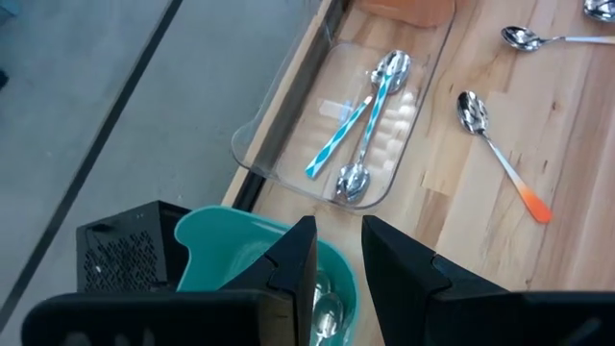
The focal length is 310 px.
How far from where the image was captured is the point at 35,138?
1662 millimetres

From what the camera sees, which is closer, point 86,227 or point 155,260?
point 155,260

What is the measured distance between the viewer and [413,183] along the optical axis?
1.235 ft

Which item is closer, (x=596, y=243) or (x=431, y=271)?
(x=431, y=271)

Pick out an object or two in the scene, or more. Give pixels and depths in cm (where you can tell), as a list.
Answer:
- teal bin (216, 241): 34.6 cm
- clear bin (289, 144)

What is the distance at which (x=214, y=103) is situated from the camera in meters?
1.474

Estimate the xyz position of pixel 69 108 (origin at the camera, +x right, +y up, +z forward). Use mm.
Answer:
(-1305, 370, 1669)

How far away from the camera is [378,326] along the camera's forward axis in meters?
0.341

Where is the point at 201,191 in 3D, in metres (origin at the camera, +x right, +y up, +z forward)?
(-0.479, -0.068, 1.366)

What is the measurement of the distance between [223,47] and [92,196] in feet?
3.150

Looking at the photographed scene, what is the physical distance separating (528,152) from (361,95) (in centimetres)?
21.2

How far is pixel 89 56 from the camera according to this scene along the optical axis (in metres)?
1.747

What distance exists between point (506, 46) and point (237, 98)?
1.228 metres

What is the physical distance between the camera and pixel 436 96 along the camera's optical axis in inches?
15.79

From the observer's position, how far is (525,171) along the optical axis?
35.3 cm

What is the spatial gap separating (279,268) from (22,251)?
6.543 ft

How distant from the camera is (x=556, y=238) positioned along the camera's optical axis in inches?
12.88

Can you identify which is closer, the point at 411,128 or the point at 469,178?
the point at 469,178
